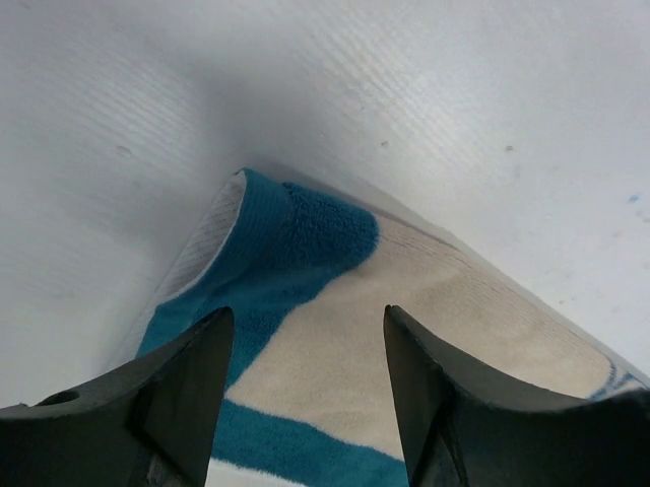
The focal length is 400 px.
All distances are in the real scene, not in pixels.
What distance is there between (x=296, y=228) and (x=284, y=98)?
1.89 inches

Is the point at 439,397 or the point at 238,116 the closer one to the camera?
the point at 439,397

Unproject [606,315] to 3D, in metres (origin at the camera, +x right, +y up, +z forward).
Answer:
(0.159, -0.040, 0.227)

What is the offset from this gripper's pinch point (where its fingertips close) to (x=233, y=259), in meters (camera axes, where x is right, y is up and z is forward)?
(-0.026, 0.020, -0.009)

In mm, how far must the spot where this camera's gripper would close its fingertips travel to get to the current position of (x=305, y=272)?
19

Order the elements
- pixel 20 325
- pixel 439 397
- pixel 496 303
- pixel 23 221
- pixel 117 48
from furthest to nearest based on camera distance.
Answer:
pixel 496 303 → pixel 20 325 → pixel 23 221 → pixel 117 48 → pixel 439 397

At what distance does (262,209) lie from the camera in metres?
0.132

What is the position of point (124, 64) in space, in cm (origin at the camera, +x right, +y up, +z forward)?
(-7.0, 6.1, 13.1)

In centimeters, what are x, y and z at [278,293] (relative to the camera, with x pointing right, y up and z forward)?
(-2.2, -2.0, 16.8)

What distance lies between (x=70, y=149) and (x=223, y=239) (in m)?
0.066

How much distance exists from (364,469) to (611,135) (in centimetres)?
22.6

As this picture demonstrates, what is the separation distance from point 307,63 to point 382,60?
0.028 m

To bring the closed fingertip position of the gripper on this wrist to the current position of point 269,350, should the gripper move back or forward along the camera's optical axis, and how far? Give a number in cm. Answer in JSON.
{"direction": "forward", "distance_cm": 4.6}

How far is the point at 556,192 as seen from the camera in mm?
182

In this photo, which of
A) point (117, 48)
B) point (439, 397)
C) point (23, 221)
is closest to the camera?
point (439, 397)

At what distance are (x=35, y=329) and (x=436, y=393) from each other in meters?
0.178

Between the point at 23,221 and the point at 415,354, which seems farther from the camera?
the point at 23,221

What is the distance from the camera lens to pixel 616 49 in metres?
0.155

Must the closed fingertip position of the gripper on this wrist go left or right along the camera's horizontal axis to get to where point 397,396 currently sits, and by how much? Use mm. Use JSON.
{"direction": "right", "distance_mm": 29}

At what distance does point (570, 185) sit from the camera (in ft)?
0.594

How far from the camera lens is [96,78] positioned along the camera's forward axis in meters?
0.132

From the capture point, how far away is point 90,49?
12.8 cm

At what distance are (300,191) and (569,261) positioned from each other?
15.0 cm

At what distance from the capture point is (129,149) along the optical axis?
14.4 centimetres

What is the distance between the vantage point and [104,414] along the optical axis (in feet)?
0.200

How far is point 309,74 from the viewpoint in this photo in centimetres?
14.2
